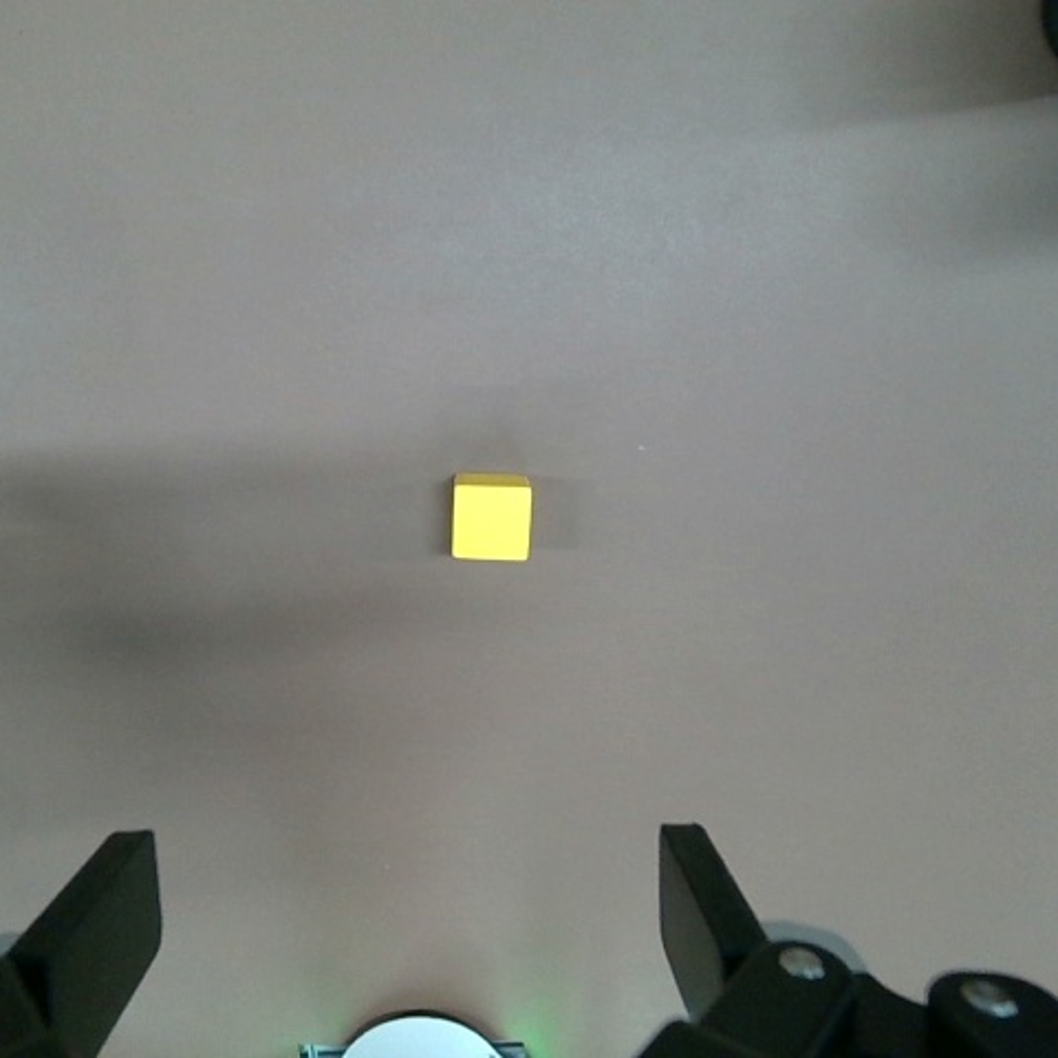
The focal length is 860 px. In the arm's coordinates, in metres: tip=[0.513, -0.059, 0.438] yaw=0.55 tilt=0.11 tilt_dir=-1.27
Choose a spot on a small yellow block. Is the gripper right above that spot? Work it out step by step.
Small yellow block: pixel (488, 523)
Going straight down, the gripper lands at: (459, 490)
Error right in the image ≈ 0.018 m
Error up in the image ≈ -0.022 m
Image right, in the arm's axes = (cos(yaw), sin(yaw)) = (cos(0.55), sin(0.55)) = (0.853, 0.523)
Image up, in the arm's axes = (-sin(yaw), cos(yaw)) = (-0.523, 0.853)
Move = error right × image right + error up × image up = 0.018 × (0.853, 0.523) + (-0.022) × (-0.523, 0.853) = (0.027, -0.009) m
Goal = tip + move = (0.513, -0.059) + (0.027, -0.009) = (0.540, -0.068) m
Distance to move = √(0.027² + (-0.009)²) = 0.028 m
Lined up (within 0.02 m)? 0.028 ≥ 0.02, so no
